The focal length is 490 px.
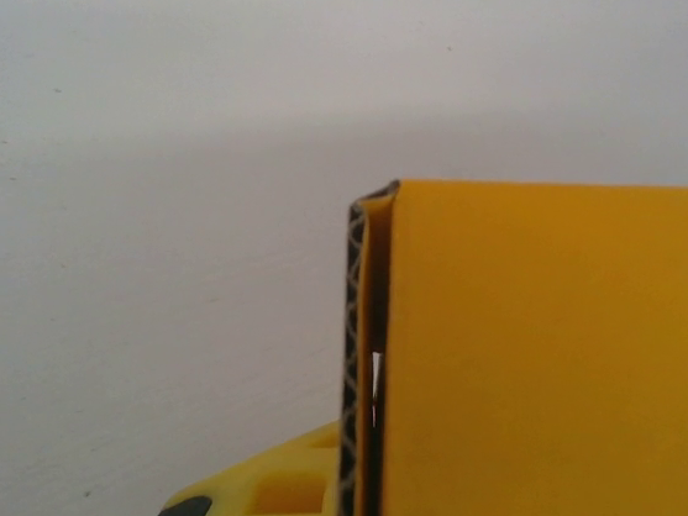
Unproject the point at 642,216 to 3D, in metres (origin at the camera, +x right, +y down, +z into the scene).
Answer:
(0.038, -0.005, 0.060)

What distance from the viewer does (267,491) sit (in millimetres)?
69

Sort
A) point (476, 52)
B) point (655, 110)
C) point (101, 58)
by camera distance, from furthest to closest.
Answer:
point (655, 110) → point (476, 52) → point (101, 58)

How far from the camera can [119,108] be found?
180 mm

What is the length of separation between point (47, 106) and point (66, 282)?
0.065m

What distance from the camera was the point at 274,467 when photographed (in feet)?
0.234

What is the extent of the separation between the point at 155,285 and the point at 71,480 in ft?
0.197

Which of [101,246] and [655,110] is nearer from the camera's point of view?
[101,246]

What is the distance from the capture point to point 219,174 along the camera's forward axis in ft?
0.598

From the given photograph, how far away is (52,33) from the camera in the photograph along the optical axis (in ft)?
0.598

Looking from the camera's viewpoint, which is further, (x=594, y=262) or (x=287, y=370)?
(x=287, y=370)

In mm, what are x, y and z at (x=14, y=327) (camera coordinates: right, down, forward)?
(-96, 20, 143)

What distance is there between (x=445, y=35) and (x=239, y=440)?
0.717 feet

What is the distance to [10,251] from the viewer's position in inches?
5.93

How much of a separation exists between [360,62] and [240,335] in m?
0.139

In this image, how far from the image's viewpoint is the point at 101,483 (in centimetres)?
13.5

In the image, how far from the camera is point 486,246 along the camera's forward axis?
6.0cm

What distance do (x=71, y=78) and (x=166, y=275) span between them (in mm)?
83

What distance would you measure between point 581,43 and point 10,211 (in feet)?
1.004

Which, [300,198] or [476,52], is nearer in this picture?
[300,198]

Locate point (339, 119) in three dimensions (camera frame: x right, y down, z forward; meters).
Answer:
(-0.002, -0.060, 0.209)

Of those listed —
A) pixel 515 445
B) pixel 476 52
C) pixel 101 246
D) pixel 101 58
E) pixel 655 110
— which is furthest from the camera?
pixel 655 110

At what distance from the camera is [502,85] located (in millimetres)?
252
